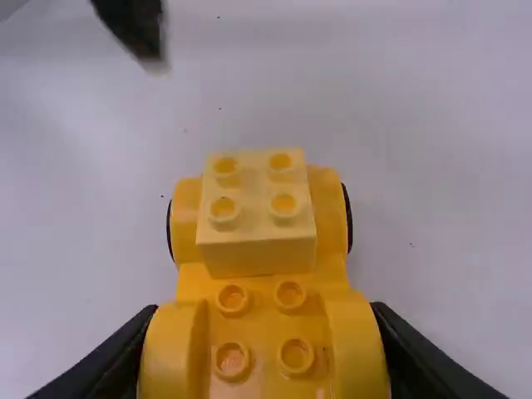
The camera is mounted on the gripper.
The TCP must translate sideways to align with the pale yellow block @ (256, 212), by 0.3 centimeters left.
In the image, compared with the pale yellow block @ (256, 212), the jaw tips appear lower.
